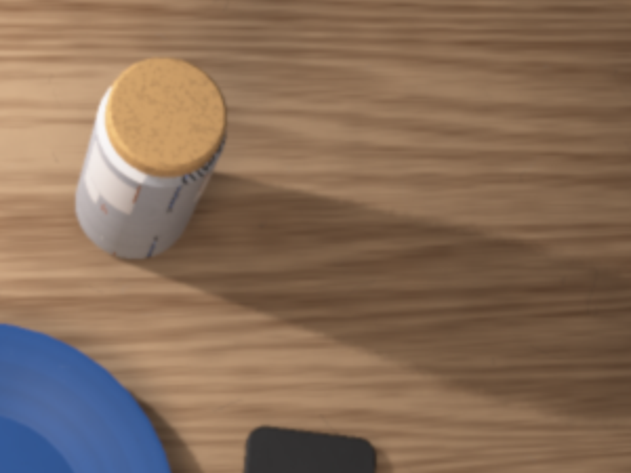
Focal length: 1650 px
Question: Is the surface at <249, 11> in front of the surface at <179, 131>, as seen from the camera?
Answer: nope

Question: What distance is there between the surface at <66, 293> and the jar at pixel <150, 156>? Give it in centimeters.
Answer: 15.4 cm

Question: The jar at pixel <150, 156> and the surface at <198, 57>: which is further from the camera?
Answer: the surface at <198, 57>

Question: Find the distance between the surface at <64, 427> and the camera. Give it in centimeters.
Answer: 91.4 cm

Question: Quick one: depth of the surface at <66, 293>? Give it in centimeters.
Answer: 94.7 cm

Question: What's the distance from my viewpoint to the surface at <398, 104>? Give it in centimeters.
Answer: 103.5 cm

Question: How much distance separates the camera from the surface at <398, 11>? Give it in centimeters.
Answer: 105.6 cm

Question: what is distance between the surface at <398, 104> and the surface at <198, 57>
Give it in centimeters.
Answer: 12.9 cm

